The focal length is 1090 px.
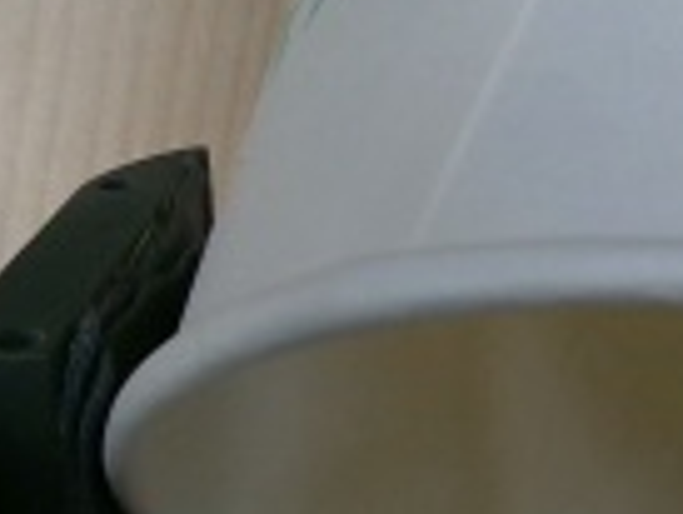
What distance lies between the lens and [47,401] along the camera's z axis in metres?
0.069

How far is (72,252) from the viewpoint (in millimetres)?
80

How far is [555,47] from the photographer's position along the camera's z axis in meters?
0.057

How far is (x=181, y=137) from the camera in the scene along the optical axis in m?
0.211

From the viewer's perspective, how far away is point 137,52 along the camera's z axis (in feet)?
0.697

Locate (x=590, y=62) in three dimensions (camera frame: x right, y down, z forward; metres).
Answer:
(0.013, -0.010, 0.056)

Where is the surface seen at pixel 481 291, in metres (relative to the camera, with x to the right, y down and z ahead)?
(0.007, 0.002, 0.050)

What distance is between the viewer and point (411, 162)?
0.186 feet

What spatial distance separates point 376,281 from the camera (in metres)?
0.052

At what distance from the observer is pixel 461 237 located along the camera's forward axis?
52mm

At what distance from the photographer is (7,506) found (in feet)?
0.238

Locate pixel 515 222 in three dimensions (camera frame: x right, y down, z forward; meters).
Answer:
(0.008, -0.002, 0.051)
